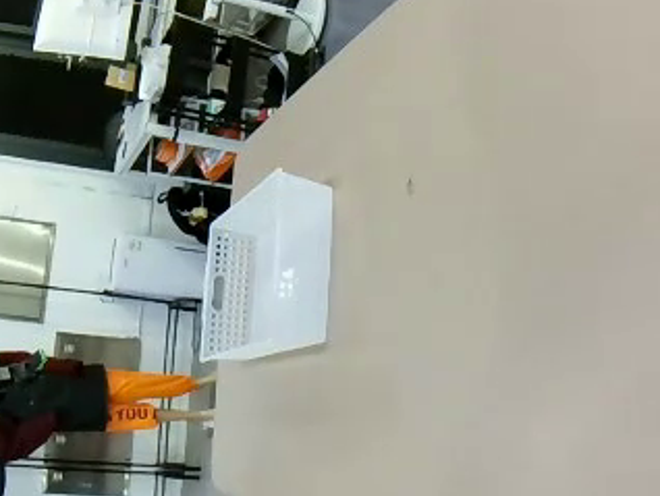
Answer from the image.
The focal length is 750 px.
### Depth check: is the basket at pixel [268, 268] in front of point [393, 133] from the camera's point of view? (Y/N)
N

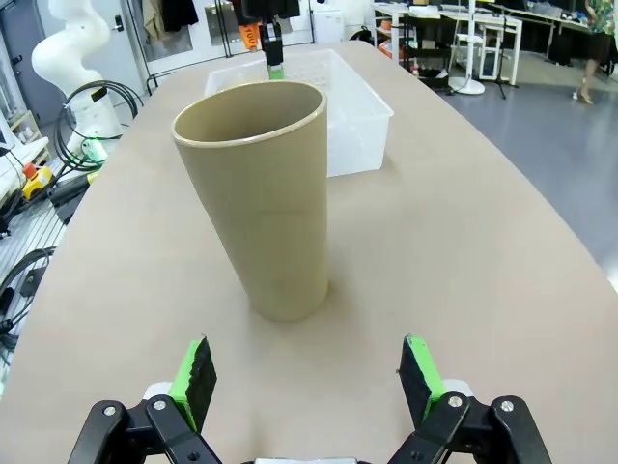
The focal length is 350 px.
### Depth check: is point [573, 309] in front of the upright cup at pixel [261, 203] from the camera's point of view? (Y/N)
N

